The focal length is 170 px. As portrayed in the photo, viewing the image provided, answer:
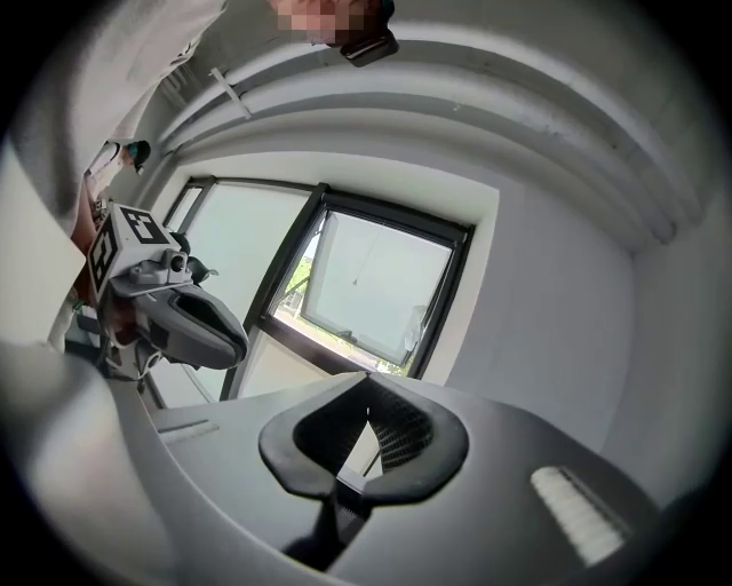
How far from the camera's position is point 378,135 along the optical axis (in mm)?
659

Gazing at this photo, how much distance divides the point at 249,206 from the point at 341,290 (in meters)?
1.01

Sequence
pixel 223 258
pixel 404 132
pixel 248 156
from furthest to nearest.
pixel 223 258, pixel 248 156, pixel 404 132

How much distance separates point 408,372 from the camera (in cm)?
69.8

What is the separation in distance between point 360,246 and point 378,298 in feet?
1.10

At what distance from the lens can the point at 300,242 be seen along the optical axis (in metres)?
0.94

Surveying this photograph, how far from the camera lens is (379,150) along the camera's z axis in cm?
64.0

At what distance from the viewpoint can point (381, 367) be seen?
1028 mm

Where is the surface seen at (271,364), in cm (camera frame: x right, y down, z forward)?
(-55.4, 43.8, 87.1)

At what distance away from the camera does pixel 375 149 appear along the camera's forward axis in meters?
0.65

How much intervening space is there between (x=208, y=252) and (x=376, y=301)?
147.2 centimetres

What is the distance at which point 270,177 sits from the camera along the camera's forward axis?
1.08 metres

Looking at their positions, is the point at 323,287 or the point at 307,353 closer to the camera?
the point at 307,353

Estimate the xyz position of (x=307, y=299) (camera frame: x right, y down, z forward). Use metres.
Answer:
(-0.434, 0.078, 1.187)

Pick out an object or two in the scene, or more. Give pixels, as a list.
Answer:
- large dark-framed window (372,287)

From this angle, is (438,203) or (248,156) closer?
(438,203)

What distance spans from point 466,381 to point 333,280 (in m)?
0.92

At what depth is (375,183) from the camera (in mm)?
807
